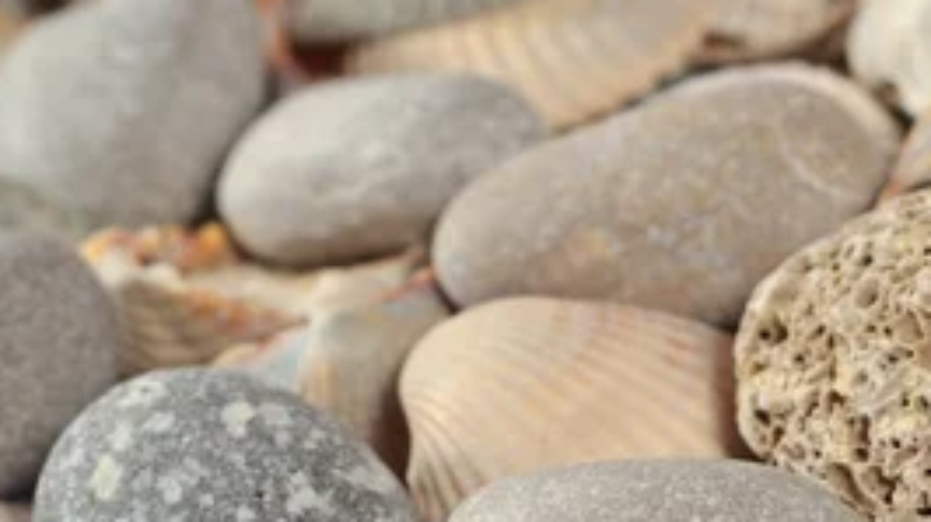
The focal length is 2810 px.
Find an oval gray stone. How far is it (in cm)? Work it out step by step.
Position in the image: (673, 194)
Endpoints: (435, 264), (897, 131)
Apparent size = √((897 − 435)² + (264 − 131)²) = 481 px
True size ≈ 3.3 cm
Depth = focal length × true size ÷ apparent size = 2810 × 3.3 ÷ 481 = 19.3 cm
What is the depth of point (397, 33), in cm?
22.9
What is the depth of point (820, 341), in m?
0.175
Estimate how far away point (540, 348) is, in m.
0.181
